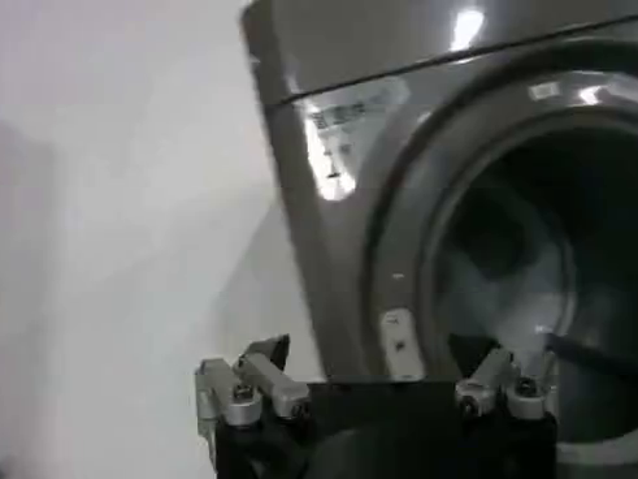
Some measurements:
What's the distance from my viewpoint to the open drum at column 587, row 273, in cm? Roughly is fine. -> ~52 centimeters.
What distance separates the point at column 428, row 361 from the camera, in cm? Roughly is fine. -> ~44 centimeters.
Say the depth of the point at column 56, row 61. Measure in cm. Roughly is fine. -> ~56 centimeters.
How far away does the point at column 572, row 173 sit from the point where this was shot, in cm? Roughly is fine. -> ~49 centimeters.
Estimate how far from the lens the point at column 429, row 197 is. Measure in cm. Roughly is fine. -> ~46 centimeters.
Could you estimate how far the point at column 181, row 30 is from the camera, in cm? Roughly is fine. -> ~57 centimeters.
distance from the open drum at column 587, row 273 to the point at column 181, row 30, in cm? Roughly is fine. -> ~61 centimeters.
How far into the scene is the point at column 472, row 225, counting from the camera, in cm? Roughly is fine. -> ~49 centimeters.
